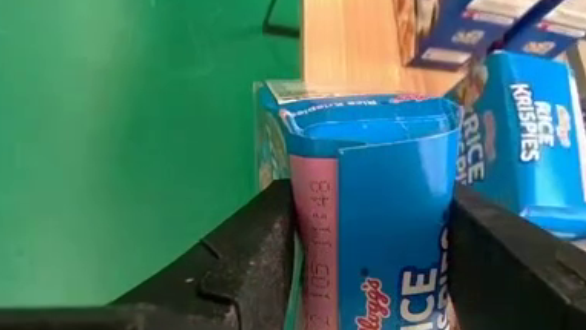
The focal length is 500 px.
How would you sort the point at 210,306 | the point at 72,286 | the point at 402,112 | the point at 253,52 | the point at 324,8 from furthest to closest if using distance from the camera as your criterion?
the point at 253,52
the point at 72,286
the point at 324,8
the point at 402,112
the point at 210,306

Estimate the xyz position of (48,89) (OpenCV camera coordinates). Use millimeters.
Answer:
(-200, -63, 418)

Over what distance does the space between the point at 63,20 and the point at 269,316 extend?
43.7 centimetres

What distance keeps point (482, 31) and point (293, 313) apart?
244 millimetres

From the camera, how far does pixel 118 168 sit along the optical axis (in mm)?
414

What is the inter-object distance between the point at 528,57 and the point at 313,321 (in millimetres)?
158

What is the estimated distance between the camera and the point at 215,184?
1.410 ft

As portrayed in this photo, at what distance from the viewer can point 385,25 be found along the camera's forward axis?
1.126 ft

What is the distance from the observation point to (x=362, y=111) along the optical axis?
9.6cm

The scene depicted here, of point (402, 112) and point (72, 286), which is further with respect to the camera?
point (72, 286)

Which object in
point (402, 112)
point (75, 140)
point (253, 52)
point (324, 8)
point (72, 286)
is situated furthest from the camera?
point (253, 52)

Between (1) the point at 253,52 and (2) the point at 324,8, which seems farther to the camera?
(1) the point at 253,52

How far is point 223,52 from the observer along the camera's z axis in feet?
1.543

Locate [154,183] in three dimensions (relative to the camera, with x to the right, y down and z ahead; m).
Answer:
(-0.112, 0.014, 0.417)

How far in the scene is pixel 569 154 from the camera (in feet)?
0.616

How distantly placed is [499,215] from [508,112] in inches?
4.89

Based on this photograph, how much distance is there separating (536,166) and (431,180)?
0.116 meters

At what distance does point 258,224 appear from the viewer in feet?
0.273

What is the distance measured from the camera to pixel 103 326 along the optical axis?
3.6cm

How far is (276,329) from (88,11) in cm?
43.6

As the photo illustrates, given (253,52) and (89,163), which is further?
(253,52)

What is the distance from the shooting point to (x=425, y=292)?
0.095 metres

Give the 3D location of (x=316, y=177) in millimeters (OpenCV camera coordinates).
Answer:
(4, 2, 90)
